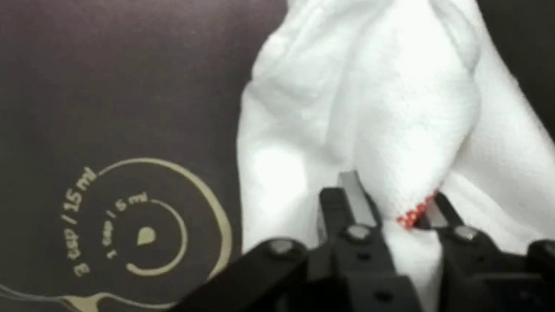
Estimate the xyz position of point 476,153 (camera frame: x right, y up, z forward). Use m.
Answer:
(0.056, 0.001, 0.152)

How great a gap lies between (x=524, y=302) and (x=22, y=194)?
0.553 ft

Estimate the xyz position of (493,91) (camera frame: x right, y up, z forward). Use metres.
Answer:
(0.060, 0.018, 0.150)

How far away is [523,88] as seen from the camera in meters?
0.159

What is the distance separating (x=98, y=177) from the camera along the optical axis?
192 mm

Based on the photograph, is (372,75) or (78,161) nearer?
(372,75)

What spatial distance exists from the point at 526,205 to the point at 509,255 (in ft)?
0.096

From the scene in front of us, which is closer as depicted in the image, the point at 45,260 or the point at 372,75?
the point at 372,75

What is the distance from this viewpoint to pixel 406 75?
0.448 ft

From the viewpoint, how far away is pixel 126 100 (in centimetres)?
18.5

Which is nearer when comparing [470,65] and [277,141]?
[470,65]

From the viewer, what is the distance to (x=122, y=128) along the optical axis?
0.614ft

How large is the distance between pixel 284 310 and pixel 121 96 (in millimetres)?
100

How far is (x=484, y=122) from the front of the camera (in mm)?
150

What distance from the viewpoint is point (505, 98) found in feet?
0.490

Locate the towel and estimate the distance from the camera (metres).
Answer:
[381, 69], 0.140 metres

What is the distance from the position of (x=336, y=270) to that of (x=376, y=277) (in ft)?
0.039

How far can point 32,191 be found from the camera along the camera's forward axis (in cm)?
19.5
